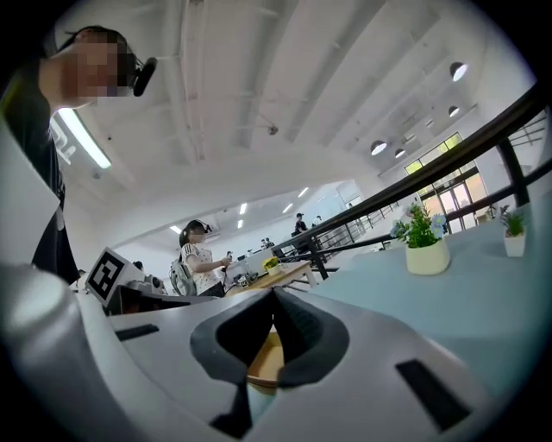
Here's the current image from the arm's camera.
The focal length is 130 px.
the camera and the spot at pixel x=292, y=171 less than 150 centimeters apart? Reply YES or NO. NO
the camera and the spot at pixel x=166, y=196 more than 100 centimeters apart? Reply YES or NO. YES
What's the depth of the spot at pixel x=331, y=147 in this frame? Roughly 394.9 centimeters from the viewpoint.
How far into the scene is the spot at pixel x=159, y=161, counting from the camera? That's 199.8 centimeters.
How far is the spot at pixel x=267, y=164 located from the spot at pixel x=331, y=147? I get 264.3 centimeters.
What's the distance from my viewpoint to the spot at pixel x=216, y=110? It's roughly 178.1 centimeters from the lens.
